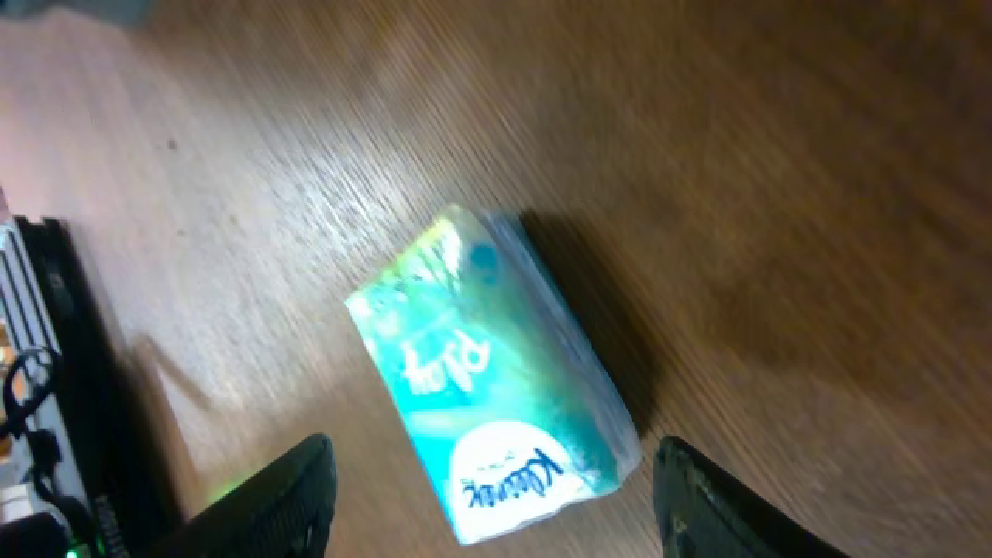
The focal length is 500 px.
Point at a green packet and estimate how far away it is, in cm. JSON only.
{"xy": [518, 423], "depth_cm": 11.8}
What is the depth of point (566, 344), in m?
0.124
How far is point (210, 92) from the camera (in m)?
0.231
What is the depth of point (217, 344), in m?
0.231
